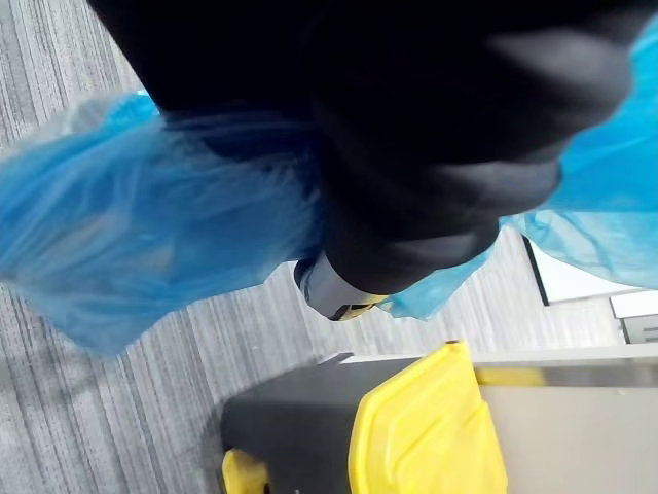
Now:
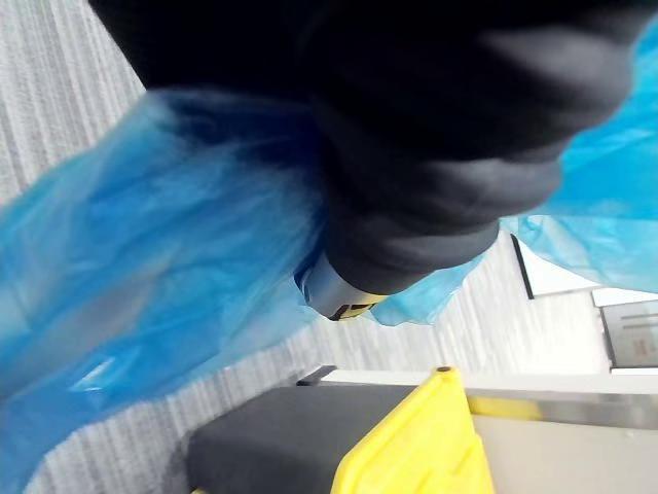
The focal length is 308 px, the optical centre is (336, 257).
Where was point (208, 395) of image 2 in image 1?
[238, 370]
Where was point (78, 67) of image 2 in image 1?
[137, 81]
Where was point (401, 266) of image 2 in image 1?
on the gripper
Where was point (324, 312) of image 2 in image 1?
on the gripper
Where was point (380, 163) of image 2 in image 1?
on the gripper
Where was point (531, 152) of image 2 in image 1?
on the gripper
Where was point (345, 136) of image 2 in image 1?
on the gripper
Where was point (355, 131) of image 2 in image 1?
on the gripper
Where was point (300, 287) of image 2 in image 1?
on the gripper
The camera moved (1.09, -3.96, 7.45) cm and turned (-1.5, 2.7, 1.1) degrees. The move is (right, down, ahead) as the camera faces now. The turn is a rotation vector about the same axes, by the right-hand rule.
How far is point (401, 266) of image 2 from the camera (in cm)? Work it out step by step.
Match in image 1: it moves with the camera, so can't triangulate
Depth by eye ≈ 7.8 cm
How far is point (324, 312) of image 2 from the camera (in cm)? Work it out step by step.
Match in image 1: it moves with the camera, so can't triangulate
Depth by eye ≈ 12.2 cm
